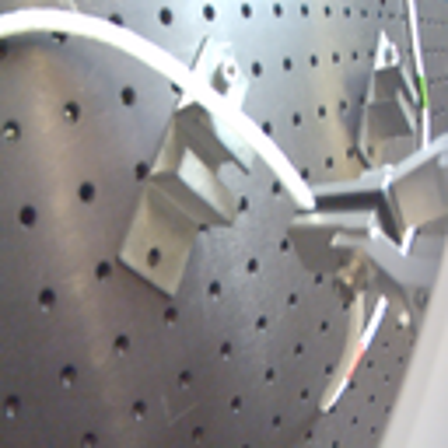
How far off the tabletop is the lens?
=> 139 mm
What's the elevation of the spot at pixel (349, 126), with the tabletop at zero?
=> 0 mm
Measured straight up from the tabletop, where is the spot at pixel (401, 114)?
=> 26 mm
